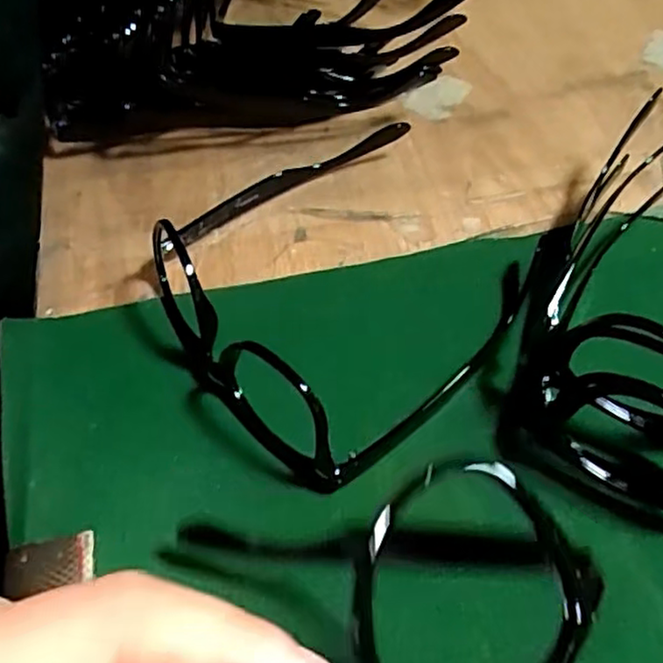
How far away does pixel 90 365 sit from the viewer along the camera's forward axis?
31.2cm

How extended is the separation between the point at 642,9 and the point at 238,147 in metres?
0.28

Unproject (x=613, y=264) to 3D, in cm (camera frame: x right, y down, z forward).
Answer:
(13.1, -3.2, 31.8)

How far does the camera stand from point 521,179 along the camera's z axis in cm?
36.4

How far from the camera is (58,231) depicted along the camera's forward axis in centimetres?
35.3

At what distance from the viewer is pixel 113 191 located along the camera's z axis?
36.7cm

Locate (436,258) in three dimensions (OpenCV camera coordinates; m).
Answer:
(0.052, -0.037, 0.340)

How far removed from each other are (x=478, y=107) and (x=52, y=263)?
25.5cm

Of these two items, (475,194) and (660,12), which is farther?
(660,12)

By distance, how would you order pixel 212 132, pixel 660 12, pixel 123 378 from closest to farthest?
pixel 123 378
pixel 212 132
pixel 660 12

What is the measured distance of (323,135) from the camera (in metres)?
0.39

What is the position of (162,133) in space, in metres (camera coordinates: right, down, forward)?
(-0.098, -0.114, 0.384)

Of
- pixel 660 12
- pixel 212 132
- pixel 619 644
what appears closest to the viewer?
pixel 619 644

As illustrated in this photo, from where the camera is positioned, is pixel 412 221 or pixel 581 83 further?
pixel 581 83

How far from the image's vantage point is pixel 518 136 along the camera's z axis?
0.39 meters

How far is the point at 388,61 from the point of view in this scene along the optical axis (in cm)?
38.2

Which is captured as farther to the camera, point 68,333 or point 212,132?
point 212,132

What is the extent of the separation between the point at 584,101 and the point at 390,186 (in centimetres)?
13.4

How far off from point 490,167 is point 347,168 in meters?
0.08

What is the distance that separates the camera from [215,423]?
29.5 cm

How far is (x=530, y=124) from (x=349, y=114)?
10.5 cm

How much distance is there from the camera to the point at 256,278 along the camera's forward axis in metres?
0.34

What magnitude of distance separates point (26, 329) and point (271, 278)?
0.384 ft
